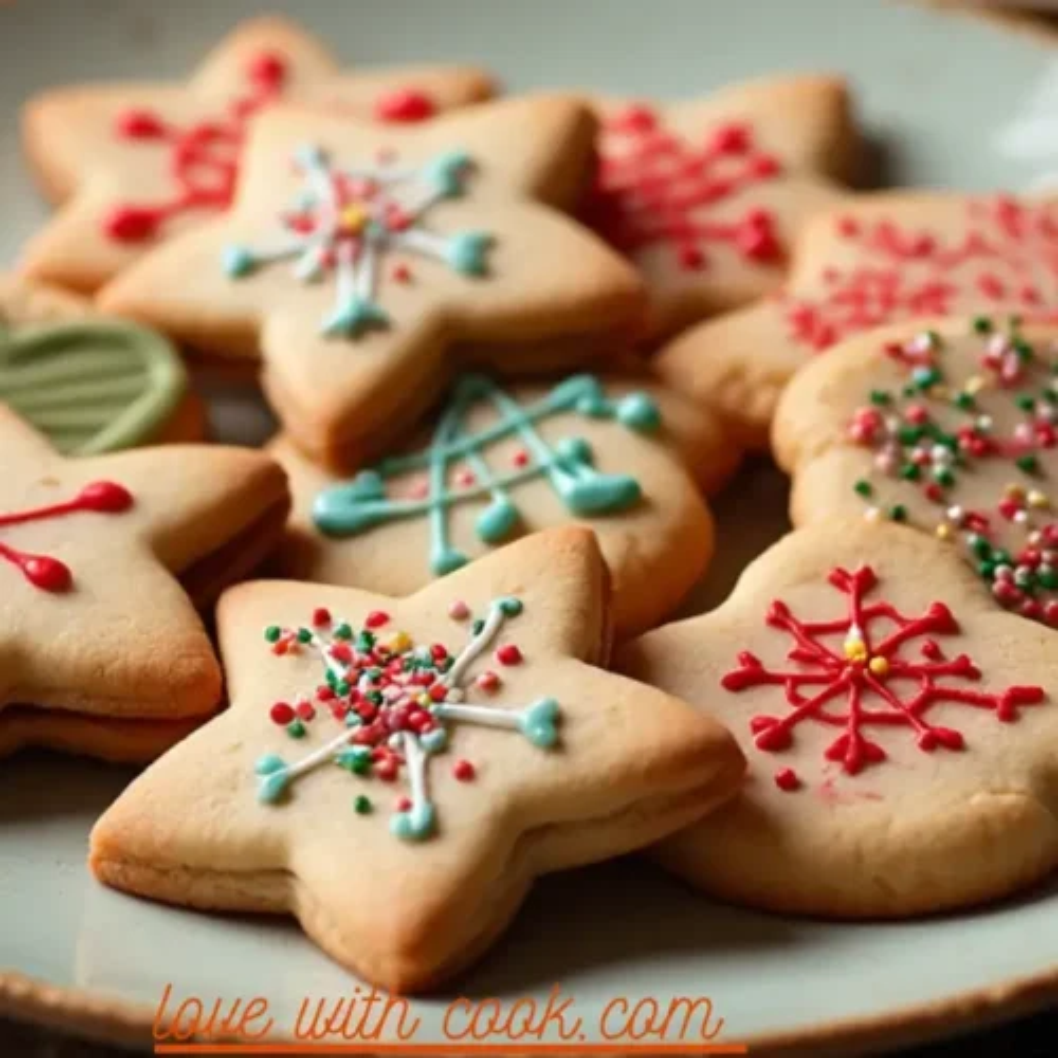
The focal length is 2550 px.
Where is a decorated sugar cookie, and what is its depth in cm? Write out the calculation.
Location: (415, 762)
Opposite edges: (92, 845), (682, 705)
Size in pixels = √((682 − 92)² + (845 − 705)²) = 606 px
Real size ≈ 7.0 cm
Distance = focal length × real size / size in pixels = 2550 × 7.0 / 606 = 29.5 cm
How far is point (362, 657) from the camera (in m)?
0.308
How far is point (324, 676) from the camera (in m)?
0.308
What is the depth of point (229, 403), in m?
0.386
